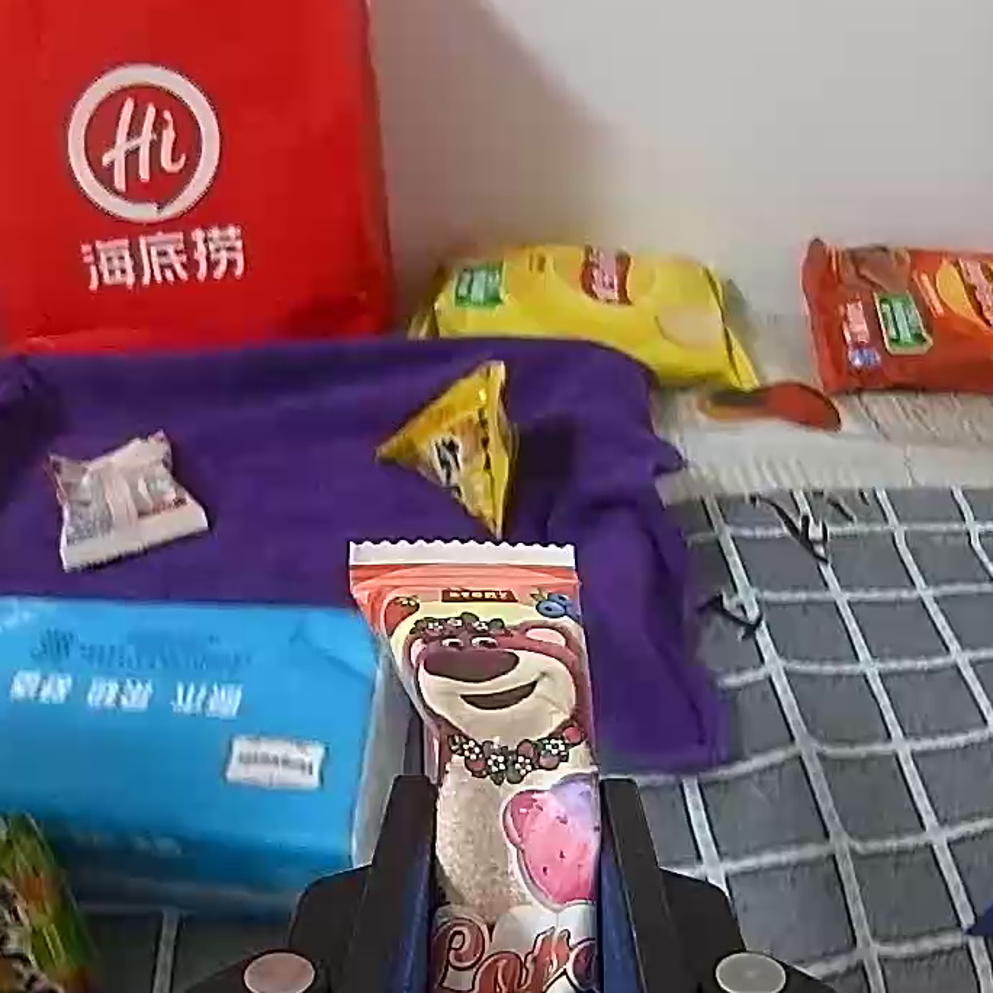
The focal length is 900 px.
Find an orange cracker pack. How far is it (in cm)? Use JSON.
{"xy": [896, 320], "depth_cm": 48.6}
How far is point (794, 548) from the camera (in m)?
0.378
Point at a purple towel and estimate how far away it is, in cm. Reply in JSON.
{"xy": [275, 431], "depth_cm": 44.1}
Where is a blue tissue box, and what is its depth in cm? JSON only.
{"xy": [186, 752], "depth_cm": 23.2}
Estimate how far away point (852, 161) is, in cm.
50.6
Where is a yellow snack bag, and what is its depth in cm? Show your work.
Location: (645, 307)
Edges: (446, 275), (731, 332)
Size in the image = √((731 - 446)² + (332 - 275)²) = 291 px
Real size ≈ 16.4 cm
Distance from the camera = focal length × real size / size in the image = 900 × 16.4 / 291 = 50.7 cm
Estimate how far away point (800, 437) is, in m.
0.455
